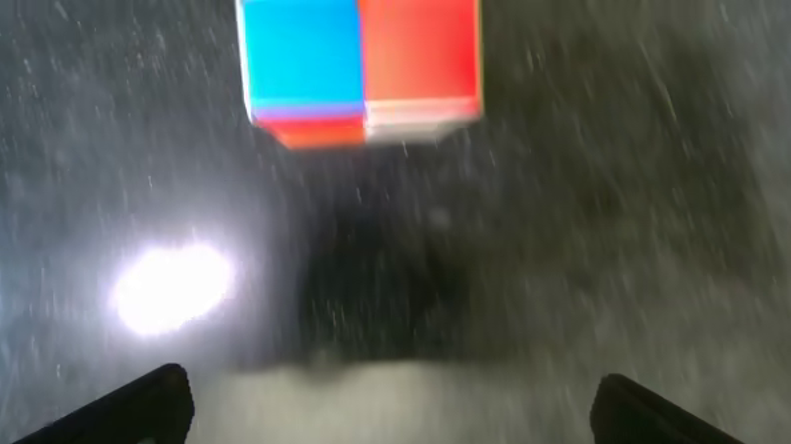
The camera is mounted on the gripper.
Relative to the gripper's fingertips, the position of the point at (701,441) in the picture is lower.
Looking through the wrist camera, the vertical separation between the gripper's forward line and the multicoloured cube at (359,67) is 6.4 cm up.
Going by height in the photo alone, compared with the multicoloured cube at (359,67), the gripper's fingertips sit lower.
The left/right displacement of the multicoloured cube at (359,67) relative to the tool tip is 0.8 cm to the left.
